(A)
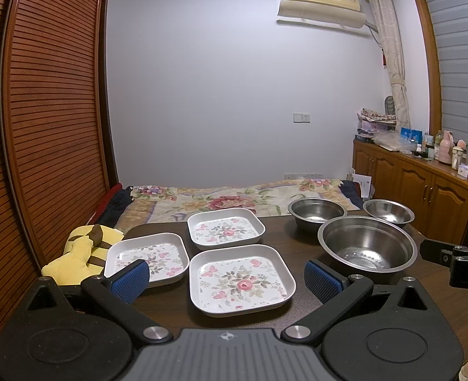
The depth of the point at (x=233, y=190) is 5 ft.
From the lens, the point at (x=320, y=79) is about 7 ft away.
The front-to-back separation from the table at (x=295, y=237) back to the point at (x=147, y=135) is 6 ft.
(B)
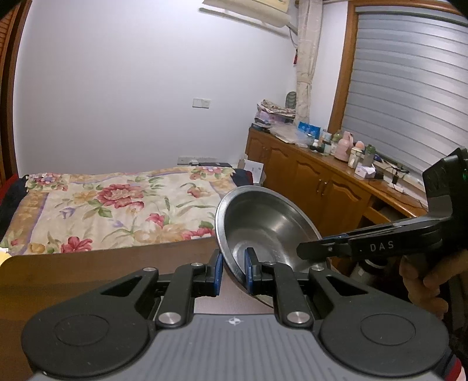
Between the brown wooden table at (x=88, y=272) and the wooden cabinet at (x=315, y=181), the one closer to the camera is the brown wooden table.
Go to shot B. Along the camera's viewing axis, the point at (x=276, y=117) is 7 ft out.
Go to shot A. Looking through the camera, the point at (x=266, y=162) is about 8 ft away.
